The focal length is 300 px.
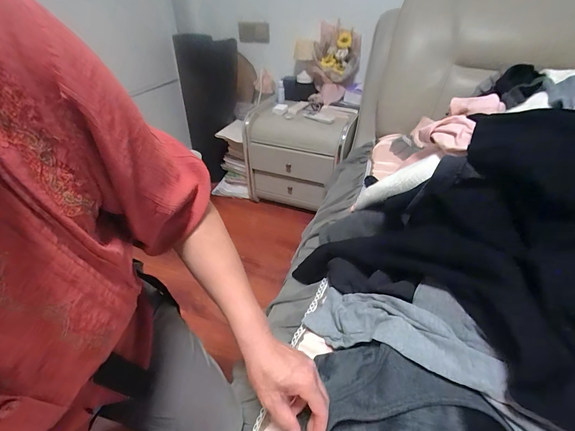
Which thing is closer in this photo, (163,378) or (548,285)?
(548,285)

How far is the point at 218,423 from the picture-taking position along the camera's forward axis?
0.430 meters

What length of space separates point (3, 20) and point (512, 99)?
2.429 ft

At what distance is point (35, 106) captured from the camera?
0.190 m

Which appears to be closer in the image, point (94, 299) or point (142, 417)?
point (94, 299)

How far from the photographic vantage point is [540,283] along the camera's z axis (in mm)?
347

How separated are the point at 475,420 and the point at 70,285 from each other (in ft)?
1.449

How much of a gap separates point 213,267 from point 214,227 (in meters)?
0.050

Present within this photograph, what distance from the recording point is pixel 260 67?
1.610 metres

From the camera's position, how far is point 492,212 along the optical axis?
0.405m

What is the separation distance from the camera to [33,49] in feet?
0.598

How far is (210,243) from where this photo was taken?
0.387 m

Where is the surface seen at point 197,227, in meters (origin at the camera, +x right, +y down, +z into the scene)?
(-0.115, 0.015, 0.386)

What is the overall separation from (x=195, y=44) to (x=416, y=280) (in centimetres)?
156.1

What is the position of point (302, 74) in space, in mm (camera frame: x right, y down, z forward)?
(74, -681, 1461)

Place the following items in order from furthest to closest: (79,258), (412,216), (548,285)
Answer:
(412,216) → (548,285) → (79,258)

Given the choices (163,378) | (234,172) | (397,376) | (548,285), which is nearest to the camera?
(548,285)

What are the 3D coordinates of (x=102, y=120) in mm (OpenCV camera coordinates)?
(-138, -71, 226)

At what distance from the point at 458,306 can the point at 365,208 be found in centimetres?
27.6

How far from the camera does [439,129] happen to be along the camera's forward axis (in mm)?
529

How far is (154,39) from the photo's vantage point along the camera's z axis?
146.6 centimetres

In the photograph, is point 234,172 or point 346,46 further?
point 234,172

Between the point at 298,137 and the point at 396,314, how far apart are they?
0.986 m
